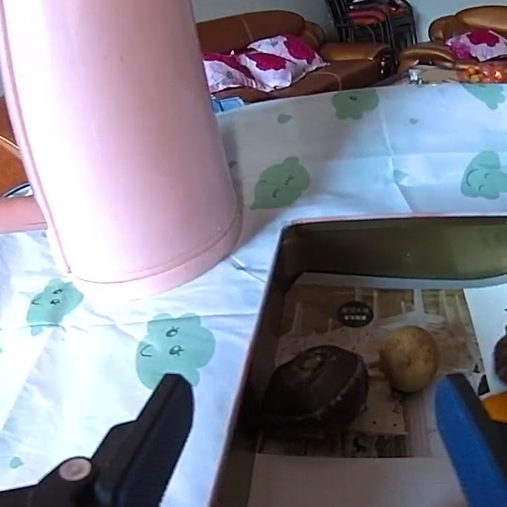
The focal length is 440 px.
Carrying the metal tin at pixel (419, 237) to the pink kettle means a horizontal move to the left in the frame.
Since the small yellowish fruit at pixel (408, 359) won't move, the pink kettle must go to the right in the image to meet it.
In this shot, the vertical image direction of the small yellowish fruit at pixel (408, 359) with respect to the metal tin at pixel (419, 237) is down.
